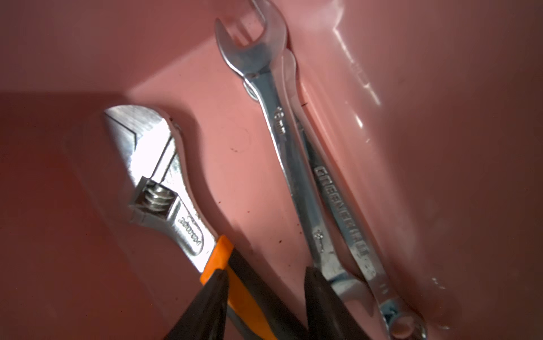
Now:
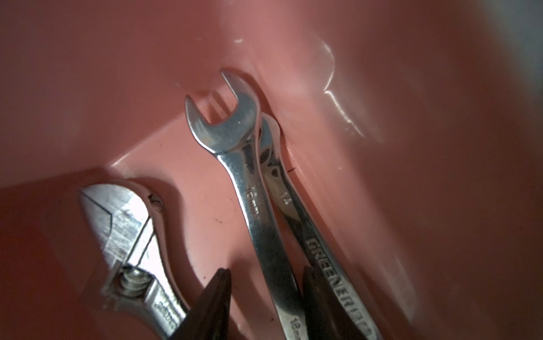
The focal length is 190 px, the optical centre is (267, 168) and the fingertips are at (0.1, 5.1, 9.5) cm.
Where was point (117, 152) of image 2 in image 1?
[138, 79]
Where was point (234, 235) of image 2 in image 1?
[248, 164]
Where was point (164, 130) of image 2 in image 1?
[184, 60]
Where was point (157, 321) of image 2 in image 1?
[180, 235]
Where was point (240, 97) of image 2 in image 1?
[268, 20]
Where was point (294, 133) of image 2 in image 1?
[308, 68]
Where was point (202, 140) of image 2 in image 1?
[231, 62]
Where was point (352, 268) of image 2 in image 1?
[355, 199]
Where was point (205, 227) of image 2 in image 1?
[221, 156]
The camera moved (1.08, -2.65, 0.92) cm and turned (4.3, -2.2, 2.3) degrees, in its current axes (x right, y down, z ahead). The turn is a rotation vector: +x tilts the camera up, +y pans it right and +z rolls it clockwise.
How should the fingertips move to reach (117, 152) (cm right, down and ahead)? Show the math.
In image 1: (138, 79)
Lens distortion: small, but non-square pixels can throw off triangulation
Depth by eye ≈ 9.6 cm
Right of the camera = (x − centre x) × depth ÷ focal length = (117 − 267) × 9.6 ÷ 190 = -7.6 cm
Down from the camera = (y − centre y) × depth ÷ focal length = (152 − 168) × 9.6 ÷ 190 = -0.8 cm
Offset = (right, down, depth) − fingertips = (-7.6, -0.8, 9.6) − (0.1, 5.1, 9.5) = (-7.7, -5.9, 0.1) cm
If I closed now, would that point be between the fingertips? no
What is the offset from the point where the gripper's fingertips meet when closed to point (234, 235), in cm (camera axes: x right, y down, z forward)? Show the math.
In image 1: (248, 164)
Lens distortion: small, but non-square pixels can throw off triangulation
Depth by eye ≈ 10.0 cm
Right of the camera ≈ -1.8 cm
Down from the camera ≈ 3.3 cm
Offset = (right, down, depth) − fingertips = (-1.8, 3.3, 10.0) − (0.1, 5.1, 9.5) = (-1.9, -1.8, 0.5) cm
If I closed now, would that point be between the fingertips? maybe
